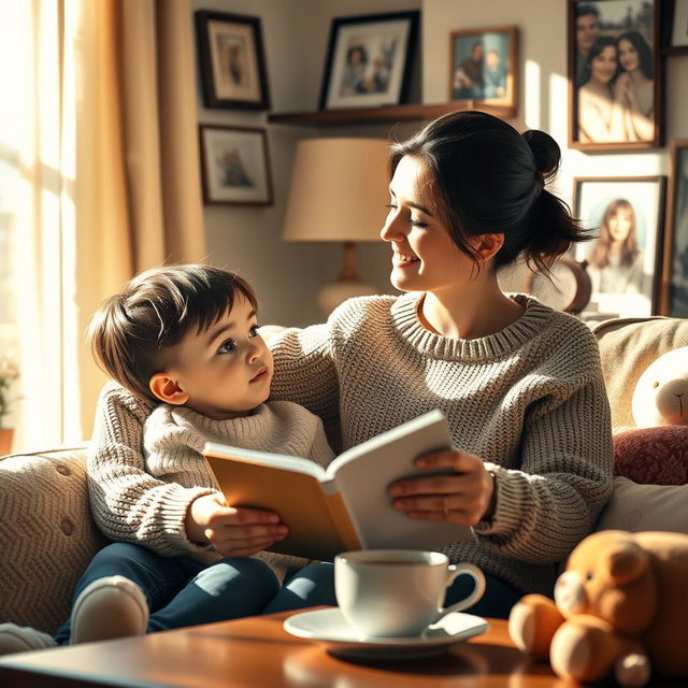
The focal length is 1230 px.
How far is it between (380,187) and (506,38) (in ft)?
2.02

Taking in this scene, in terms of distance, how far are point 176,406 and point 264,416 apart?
0.14 m

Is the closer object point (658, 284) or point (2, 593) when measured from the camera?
point (2, 593)

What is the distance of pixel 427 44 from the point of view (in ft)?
13.3

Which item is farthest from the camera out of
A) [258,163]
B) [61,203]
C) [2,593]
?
[258,163]

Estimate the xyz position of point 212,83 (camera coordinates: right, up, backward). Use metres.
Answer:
(-0.44, 0.87, -4.11)

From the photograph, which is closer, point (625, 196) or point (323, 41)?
point (625, 196)

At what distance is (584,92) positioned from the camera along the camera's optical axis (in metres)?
3.71

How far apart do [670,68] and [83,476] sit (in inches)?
95.7

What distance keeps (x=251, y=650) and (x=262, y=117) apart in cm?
338

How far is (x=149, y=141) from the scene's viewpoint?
368 cm

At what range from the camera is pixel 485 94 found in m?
3.92

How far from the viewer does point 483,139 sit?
5.90 ft

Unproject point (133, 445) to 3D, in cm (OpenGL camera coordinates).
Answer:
(-31, -15, -178)

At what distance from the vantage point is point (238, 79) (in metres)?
4.21

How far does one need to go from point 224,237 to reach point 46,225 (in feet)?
2.60

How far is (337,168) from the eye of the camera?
12.7 feet

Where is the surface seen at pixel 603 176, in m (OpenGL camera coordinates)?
(0.78, 0.50, -3.71)

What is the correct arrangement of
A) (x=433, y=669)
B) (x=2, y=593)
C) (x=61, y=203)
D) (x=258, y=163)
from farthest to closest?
(x=258, y=163) → (x=61, y=203) → (x=2, y=593) → (x=433, y=669)

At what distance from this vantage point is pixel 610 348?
217cm

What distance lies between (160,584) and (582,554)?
28.6 inches

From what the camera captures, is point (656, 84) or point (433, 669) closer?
point (433, 669)

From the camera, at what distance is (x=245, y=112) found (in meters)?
4.29
